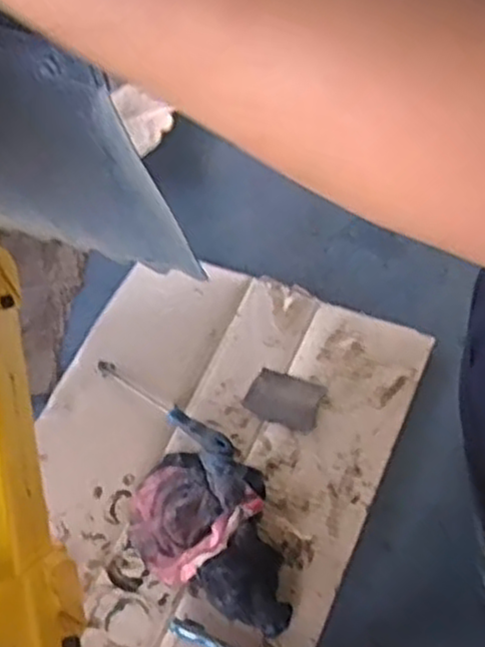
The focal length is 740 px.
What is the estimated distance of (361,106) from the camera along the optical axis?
0.24 metres

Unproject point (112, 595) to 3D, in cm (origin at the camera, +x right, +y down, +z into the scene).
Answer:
(-15.4, 32.7, 86.7)

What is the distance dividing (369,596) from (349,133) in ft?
2.37

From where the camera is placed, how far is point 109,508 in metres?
0.92

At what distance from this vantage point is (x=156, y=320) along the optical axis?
3.379ft

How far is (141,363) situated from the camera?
101.0 centimetres

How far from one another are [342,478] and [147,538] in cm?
25.0

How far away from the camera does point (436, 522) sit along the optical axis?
87.8cm

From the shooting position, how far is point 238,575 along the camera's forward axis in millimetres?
820

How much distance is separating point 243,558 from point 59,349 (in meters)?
0.41

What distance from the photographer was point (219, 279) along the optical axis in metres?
1.05

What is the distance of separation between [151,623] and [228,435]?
25.1cm

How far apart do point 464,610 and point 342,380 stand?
0.33 m

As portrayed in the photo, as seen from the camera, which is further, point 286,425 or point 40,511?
point 286,425

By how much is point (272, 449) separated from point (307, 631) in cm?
22.9

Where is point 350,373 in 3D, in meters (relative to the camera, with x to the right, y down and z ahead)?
(0.145, 0.069, 0.983)

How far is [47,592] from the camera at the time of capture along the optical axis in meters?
0.48

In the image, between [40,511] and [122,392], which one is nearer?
[40,511]

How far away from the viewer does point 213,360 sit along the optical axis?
3.336ft

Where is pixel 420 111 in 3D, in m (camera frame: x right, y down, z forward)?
(0.055, -0.064, 0.235)
